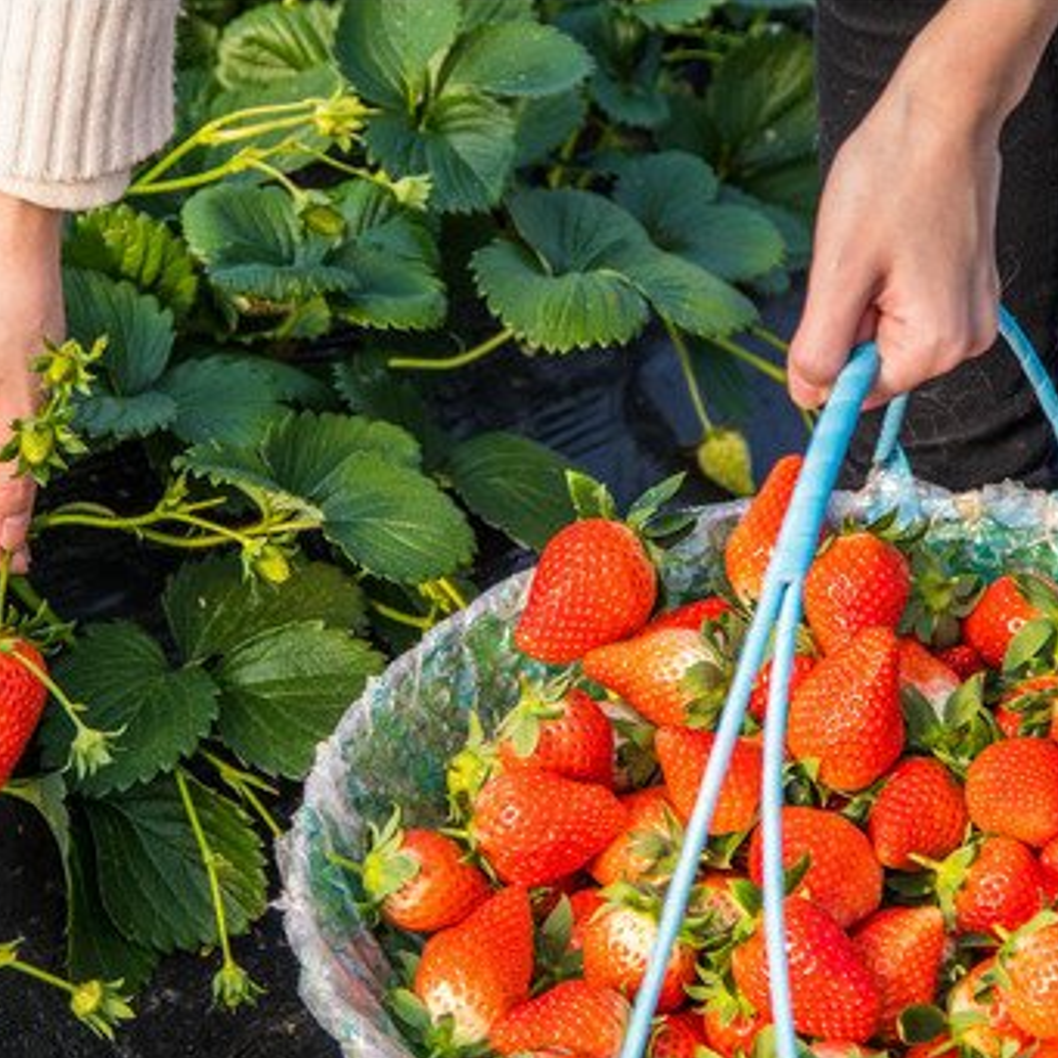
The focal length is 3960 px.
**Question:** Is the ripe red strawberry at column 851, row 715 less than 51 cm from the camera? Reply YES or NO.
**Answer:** NO

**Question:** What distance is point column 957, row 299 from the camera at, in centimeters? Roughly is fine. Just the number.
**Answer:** 103

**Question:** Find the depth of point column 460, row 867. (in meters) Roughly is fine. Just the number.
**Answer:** 1.09

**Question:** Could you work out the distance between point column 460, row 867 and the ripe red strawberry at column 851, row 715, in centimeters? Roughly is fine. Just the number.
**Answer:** 12

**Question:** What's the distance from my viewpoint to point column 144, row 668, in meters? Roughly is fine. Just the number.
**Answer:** 1.25

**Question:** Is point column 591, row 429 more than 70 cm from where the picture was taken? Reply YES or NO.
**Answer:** YES

